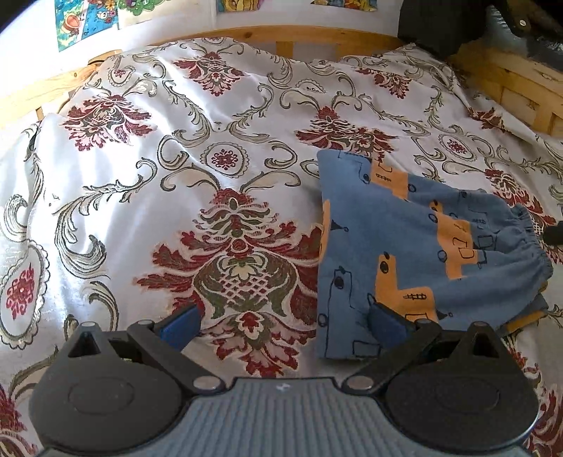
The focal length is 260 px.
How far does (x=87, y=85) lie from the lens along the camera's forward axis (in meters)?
0.334

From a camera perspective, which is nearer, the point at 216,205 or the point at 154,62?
the point at 216,205

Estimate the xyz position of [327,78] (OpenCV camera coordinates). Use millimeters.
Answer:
(91, -345, 463)

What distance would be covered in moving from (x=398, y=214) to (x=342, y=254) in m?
0.064

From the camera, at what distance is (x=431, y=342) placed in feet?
0.236

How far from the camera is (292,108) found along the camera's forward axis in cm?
43.1

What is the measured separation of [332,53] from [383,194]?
0.708 metres

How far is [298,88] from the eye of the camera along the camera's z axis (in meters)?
0.438

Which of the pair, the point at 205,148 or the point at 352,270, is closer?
the point at 352,270

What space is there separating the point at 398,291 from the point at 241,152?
267 millimetres

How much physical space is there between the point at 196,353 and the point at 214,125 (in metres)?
0.361

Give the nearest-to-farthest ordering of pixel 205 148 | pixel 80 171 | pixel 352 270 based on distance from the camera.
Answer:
pixel 352 270
pixel 80 171
pixel 205 148

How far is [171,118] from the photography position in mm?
354

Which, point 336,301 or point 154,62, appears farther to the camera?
point 154,62

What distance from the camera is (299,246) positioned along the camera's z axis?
212mm

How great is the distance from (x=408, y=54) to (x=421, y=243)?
0.685 m

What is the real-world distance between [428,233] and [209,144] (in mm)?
307

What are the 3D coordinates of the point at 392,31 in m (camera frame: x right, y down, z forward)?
(0.368, -0.723, 0.609)

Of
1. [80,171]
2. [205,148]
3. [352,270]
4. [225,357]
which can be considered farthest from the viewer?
[205,148]

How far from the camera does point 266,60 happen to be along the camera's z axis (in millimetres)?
469

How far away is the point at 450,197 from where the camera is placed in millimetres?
217

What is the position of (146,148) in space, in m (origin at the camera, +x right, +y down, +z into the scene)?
(-0.178, -0.123, 0.288)

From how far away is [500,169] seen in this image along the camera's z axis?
0.978 feet
